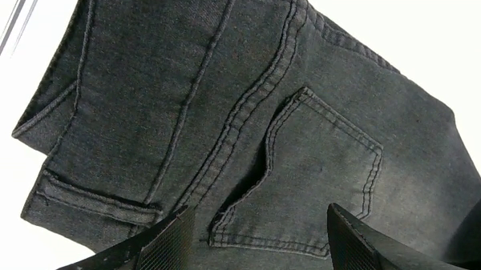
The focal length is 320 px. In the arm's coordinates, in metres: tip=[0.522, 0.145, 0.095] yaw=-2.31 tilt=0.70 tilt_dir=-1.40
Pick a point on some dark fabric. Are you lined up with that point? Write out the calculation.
Dark fabric: pixel (212, 94)
Spot straight below the gripper: (220, 178)
Offset right in the image ≈ -0.005 m
Offset up in the image ≈ 0.051 m
Image right, in the arm's axes = (cos(yaw), sin(yaw)) = (cos(-2.31), sin(-2.31)) = (-0.674, -0.739)
Image up, in the arm's axes = (-sin(yaw), cos(yaw)) = (0.739, -0.674)
Move = offset right × image right + offset up × image up = -0.005 × (-0.674, -0.739) + 0.051 × (0.739, -0.674) = (0.041, -0.031) m
New position = tip + move = (0.522, 0.145) + (0.041, -0.031) = (0.563, 0.114) m
Distance to move = √(0.041² + (-0.031)²) = 0.051 m
Lined up (within 0.02 m)? 0.051 ≥ 0.02, so no
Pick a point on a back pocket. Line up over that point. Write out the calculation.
Back pocket: pixel (323, 162)
Spot straight below the gripper: (220, 178)
Offset right in the image ≈ 0.094 m
Offset up in the image ≈ -0.010 m (as if seen from straight overhead; perspective puts the point's pixel above the landing spot)
Image right, in the arm's axes = (cos(yaw), sin(yaw)) = (cos(-2.31), sin(-2.31)) = (-0.674, -0.739)
Image up, in the arm's axes = (-sin(yaw), cos(yaw)) = (0.739, -0.674)
Move = offset right × image right + offset up × image up = 0.094 × (-0.674, -0.739) + (-0.010) × (0.739, -0.674) = (-0.071, -0.063) m
New position = tip + move = (0.522, 0.145) + (-0.071, -0.063) = (0.451, 0.082) m
Distance to move = √((-0.071)² + (-0.063)²) = 0.095 m
Lined up before moving (within 0.02 m)? 0.095 ≥ 0.02, so no
